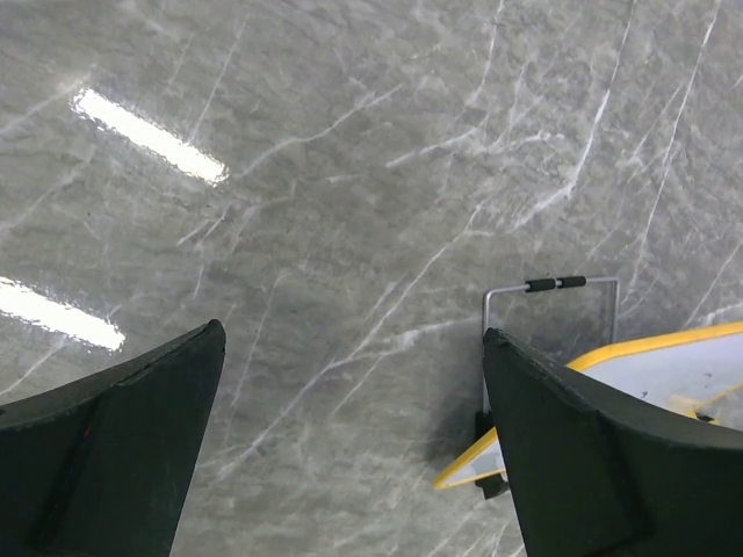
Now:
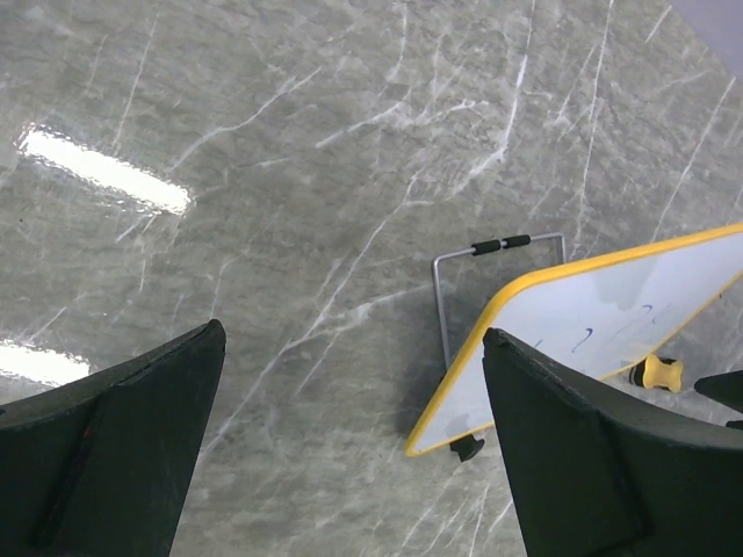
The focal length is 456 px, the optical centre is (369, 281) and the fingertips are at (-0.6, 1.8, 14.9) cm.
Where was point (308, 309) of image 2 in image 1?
[356, 330]
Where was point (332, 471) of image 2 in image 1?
[357, 493]
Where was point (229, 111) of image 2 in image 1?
[305, 122]
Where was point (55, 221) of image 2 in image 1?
[121, 217]
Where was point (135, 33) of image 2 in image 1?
[222, 33]
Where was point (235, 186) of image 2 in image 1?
[300, 199]
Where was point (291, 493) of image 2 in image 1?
[314, 511]
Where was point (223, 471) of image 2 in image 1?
[251, 483]
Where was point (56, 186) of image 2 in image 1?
[126, 183]
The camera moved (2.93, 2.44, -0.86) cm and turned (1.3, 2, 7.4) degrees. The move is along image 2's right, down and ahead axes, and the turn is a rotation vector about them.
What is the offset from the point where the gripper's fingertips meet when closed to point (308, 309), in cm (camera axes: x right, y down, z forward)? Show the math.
Same point in image 1: (356, 330)
Lens distortion: small
Without the rotation = (356, 330) rotated by (-1.3, -2, -7.4) degrees = (347, 343)
Parallax in x = 347 - 308 = 39 px
Pixels from centre = 347 - 369 = -22 px
Depth = (focal length * move right - pixels from centre * move ahead) / parallax = (456 * 2.93 - (-22) * (-0.86)) / 39 = (1336.08 - 18.92) / 39 = 1317.16 / 39 = 33.8 cm
Right of the camera = (x - centre x) * depth / focal length = (308 - 369) * 33.8 / 456 = -4.5 cm
Down from the camera = (y - centre y) * depth / focal length = (309 - 281) * 33.8 / 456 = 2.1 cm
From the fingertips = (right, down, depth) - fingertips = (-4.5, 2.1, 33.8) - (-0.6, 1.8, 14.9) = (-3.9, 0.3, 18.9) cm
Between the fingers? no
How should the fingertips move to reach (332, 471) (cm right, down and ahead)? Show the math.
Same point in image 1: (357, 493)
Lens distortion: small
Without the rotation = (357, 493) rotated by (-1.3, -2, -7.4) degrees = (369, 507)
Parallax in x = 369 - 332 = 37 px
Pixels from centre = 369 - 369 = 0 px
Depth = (focal length * move right - pixels from centre * move ahead) / parallax = (456 * 2.93 - 0 * (-0.86)) / 37 = (1336.08 - 0) / 37 = 1336.08 / 37 = 36.1 cm
Right of the camera = (x - centre x) * depth / focal length = (332 - 369) * 36.1 / 456 = -2.9 cm
Down from the camera = (y - centre y) * depth / focal length = (471 - 281) * 36.1 / 456 = 15.0 cm
From the fingertips = (right, down, depth) - fingertips = (-2.9, 15.0, 36.1) - (-0.6, 1.8, 14.9) = (-2.3, 13.2, 21.2) cm
Between the fingers? no
